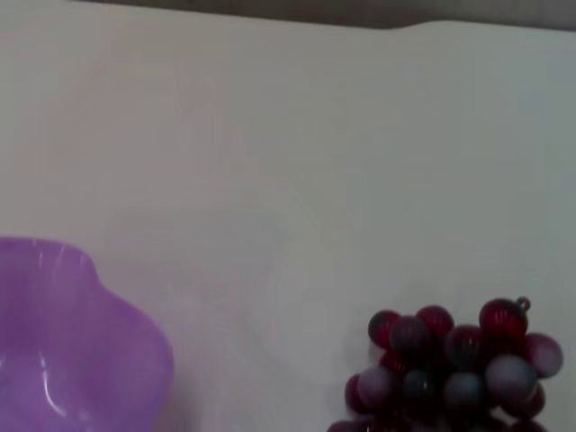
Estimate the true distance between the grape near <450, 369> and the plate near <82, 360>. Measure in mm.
Around 169 mm.
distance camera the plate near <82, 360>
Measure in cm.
Around 26.0 cm.
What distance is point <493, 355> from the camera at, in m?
Around 0.221 m.
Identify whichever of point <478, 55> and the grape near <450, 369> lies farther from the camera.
Point <478, 55>.
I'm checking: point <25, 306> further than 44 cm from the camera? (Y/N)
N.
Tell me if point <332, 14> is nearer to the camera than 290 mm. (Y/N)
N.
